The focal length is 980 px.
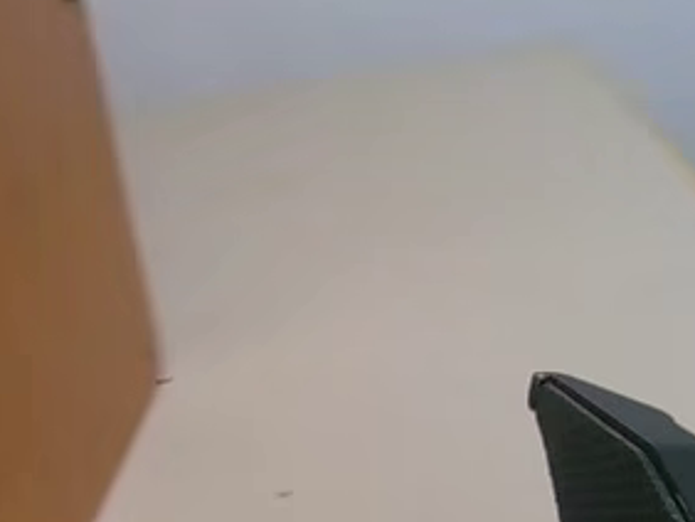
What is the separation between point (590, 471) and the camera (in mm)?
100

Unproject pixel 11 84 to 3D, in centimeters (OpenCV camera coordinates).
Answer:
(-9.6, -5.1, 27.2)

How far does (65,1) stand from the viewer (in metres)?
0.325

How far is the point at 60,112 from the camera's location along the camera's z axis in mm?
309

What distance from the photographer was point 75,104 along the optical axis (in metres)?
0.325

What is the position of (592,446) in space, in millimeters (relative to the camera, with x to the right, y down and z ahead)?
(24, 19, 100)

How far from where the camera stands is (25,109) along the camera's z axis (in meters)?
0.283

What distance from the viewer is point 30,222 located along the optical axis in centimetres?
27.6

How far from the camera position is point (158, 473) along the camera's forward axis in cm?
31.9

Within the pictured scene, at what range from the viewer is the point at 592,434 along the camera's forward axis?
10.0cm

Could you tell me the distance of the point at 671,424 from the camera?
9.5 centimetres

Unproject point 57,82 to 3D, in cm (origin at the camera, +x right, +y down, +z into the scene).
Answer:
(-9.4, -5.9, 31.1)
